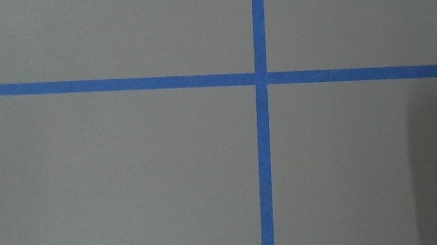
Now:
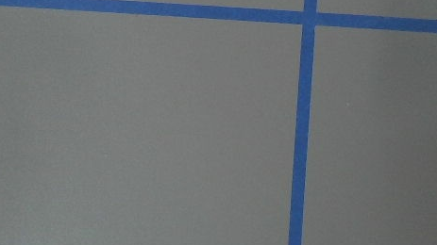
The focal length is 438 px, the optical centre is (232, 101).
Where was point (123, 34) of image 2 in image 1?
[91, 111]
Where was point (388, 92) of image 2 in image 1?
[343, 140]
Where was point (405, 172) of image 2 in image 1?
[369, 216]
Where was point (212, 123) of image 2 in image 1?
[181, 186]
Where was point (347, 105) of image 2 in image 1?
[306, 156]
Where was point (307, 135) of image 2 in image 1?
[271, 189]
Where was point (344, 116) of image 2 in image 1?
[304, 167]
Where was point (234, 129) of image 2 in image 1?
[202, 190]
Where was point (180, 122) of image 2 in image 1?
[151, 188]
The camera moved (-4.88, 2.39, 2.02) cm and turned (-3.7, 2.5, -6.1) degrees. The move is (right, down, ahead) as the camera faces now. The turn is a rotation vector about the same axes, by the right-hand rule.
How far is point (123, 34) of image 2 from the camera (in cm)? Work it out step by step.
Same point in image 1: (91, 111)
Lens distortion: small
Corrected for the turn = (91, 111) rotated by (3.7, -2.5, 6.1) degrees = (71, 66)
Disparity in x = 71 - 123 = -52 px
Pixels from centre = 71 - 232 = -161 px
Depth = (focal length · move right - pixels from centre · move ahead) / disparity = (438 · (-4.88) - (-161) · 2.02) / (-52) = (-2137.44 - (-325.22)) / (-52) = -1812.22 / (-52) = 34.9 cm
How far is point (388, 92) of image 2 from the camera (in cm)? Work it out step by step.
Same point in image 1: (343, 140)
Lens distortion: small
Corrected for the turn = (343, 140) rotated by (3.7, -2.5, 6.1) degrees = (319, 122)
Disparity in x = 319 - 388 = -69 px
Pixels from centre = 319 - 232 = 87 px
Depth = (focal length · move right - pixels from centre · move ahead) / disparity = (438 · (-4.88) - 87 · 2.02) / (-69) = (-2137.44 - 175.74) / (-69) = -2313.18 / (-69) = 33.5 cm
